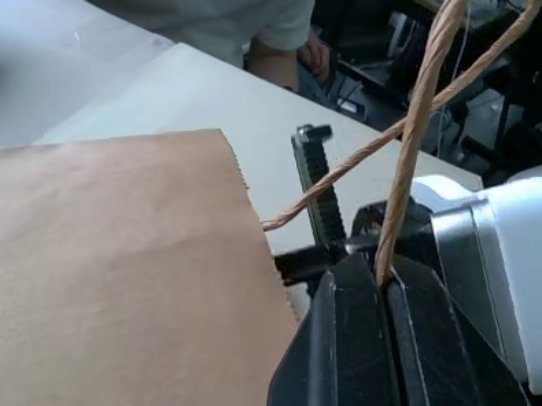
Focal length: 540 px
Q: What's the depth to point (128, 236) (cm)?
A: 15.2 cm
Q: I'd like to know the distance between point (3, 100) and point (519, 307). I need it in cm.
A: 40.6 cm
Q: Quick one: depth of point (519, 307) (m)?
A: 0.131 m
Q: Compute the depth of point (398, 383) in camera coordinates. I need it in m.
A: 0.062 m
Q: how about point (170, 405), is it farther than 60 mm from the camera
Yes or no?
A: yes
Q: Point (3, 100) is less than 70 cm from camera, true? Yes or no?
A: yes
